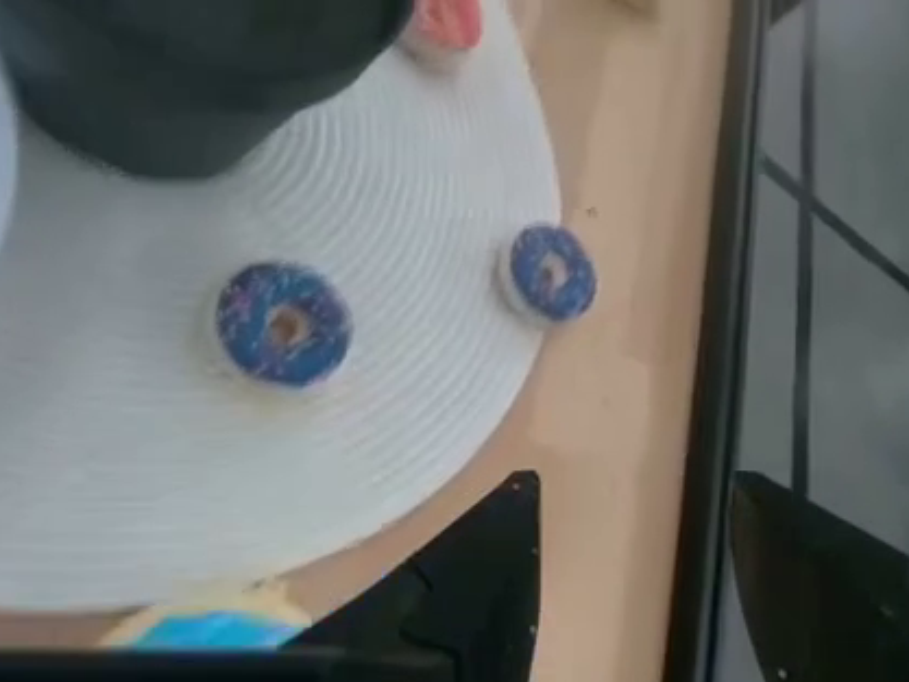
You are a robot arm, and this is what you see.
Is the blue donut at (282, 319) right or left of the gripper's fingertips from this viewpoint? Left.
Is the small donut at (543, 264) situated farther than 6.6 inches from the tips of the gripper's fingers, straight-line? Yes.
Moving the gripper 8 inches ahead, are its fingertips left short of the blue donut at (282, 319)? No.
